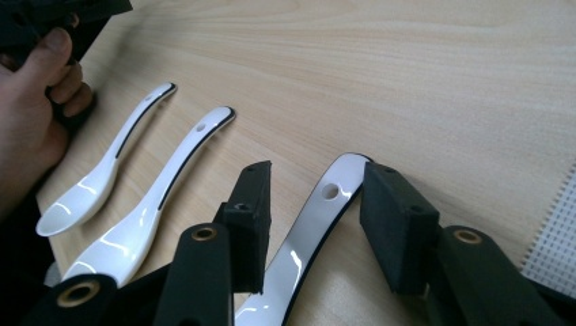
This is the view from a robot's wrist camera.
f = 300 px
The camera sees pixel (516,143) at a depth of 3.7 inches.
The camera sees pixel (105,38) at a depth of 14.6 inches.
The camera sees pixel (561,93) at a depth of 3.7 inches.
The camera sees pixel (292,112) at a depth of 6.0 inches.
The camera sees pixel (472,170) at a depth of 3.9 inches.
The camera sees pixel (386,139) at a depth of 4.7 inches.
